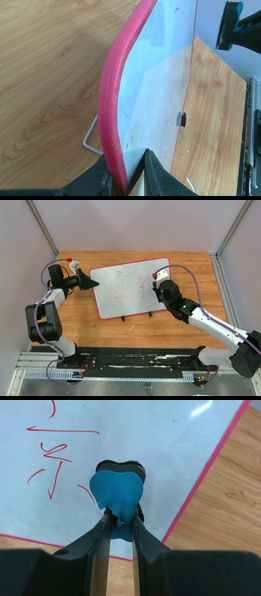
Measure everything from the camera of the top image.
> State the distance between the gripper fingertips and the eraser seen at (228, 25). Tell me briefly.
29.1 cm away.
